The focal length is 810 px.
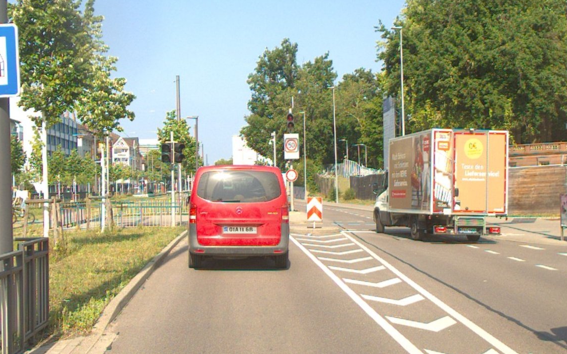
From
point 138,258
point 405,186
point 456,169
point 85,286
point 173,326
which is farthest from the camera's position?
point 405,186

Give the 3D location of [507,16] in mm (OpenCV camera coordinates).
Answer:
(15385, -10567, 56787)

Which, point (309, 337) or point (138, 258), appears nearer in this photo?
point (309, 337)

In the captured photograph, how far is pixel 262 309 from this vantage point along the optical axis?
10.1 meters

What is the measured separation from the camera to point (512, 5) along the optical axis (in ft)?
190

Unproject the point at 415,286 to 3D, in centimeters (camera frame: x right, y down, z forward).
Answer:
(199, 158, 1233)

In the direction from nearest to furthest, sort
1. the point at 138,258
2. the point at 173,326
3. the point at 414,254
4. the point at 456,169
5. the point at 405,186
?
the point at 173,326, the point at 138,258, the point at 414,254, the point at 456,169, the point at 405,186

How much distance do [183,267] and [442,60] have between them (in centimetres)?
4157

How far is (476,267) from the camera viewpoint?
49.6ft

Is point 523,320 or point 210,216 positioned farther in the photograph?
point 210,216

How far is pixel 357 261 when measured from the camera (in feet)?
53.2

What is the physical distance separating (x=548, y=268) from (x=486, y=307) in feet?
17.4

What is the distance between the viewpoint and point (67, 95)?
16675 millimetres

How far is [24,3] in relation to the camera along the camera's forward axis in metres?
16.1

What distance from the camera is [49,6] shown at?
658 inches

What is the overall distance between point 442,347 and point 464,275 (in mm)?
6301

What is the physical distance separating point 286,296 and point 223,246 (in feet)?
9.99

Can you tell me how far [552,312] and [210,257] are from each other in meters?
6.88

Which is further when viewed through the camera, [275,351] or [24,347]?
[275,351]

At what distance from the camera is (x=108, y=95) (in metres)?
25.0

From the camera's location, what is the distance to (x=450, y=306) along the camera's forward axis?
1035 cm

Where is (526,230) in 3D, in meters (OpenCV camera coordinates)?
(7.72, 1.63, 26.24)

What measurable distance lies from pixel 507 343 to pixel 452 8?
2012 inches
